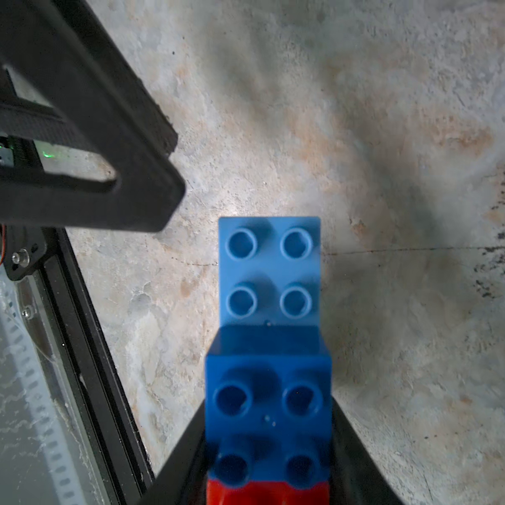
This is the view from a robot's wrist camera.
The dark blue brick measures 3 cm across.
